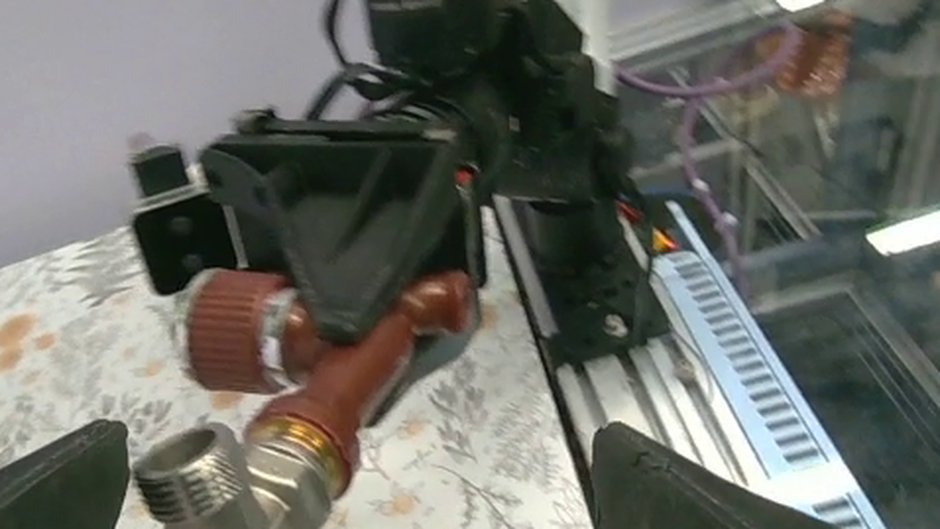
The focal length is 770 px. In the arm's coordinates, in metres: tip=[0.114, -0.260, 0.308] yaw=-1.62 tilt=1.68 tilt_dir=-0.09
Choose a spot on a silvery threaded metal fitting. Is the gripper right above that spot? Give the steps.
Silvery threaded metal fitting: pixel (193, 478)
Going straight down, the gripper lands: below the picture
Gap right in the picture ≈ -0.024 m
Gap up in the picture ≈ -0.016 m (measured parallel to the ground, though from here the point appears above the landing spot)
Picture right, in the arm's axes = (cos(yaw), sin(yaw)) = (cos(-1.62), sin(-1.62)) = (-0.049, -0.999)
Picture up, in the arm's axes = (-sin(yaw), cos(yaw)) = (0.999, -0.049)
Move = gap right × picture right + gap up × picture up = -0.024 × (-0.049, -0.999) + (-0.016) × (0.999, -0.049) = (-0.015, 0.025) m
New position = tip + move = (0.114, -0.260) + (-0.015, 0.025) = (0.099, -0.235) m
Length of the move = √((-0.015)² + 0.025²) = 0.029 m
Lined up (within 0.02 m)? 0.029 ≥ 0.02, so no
